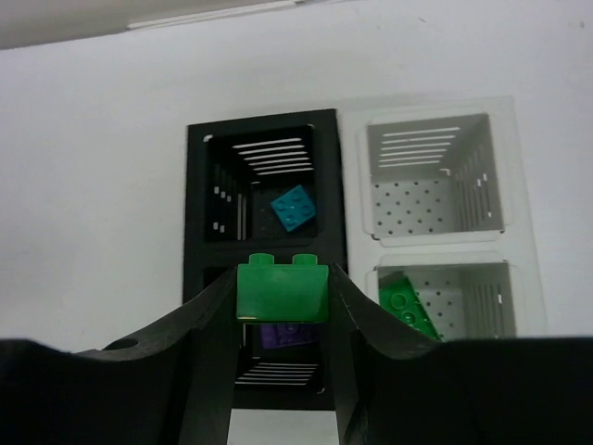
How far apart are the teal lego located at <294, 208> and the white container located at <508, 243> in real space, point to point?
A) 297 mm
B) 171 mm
B
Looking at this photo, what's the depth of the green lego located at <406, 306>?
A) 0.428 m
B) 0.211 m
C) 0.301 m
C
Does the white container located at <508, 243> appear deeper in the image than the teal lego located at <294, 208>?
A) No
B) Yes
A
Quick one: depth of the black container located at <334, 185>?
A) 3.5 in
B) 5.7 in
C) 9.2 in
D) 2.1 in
C
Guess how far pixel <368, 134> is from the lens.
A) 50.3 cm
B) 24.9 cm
B
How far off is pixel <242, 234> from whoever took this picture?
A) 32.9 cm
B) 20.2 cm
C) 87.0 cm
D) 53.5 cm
A
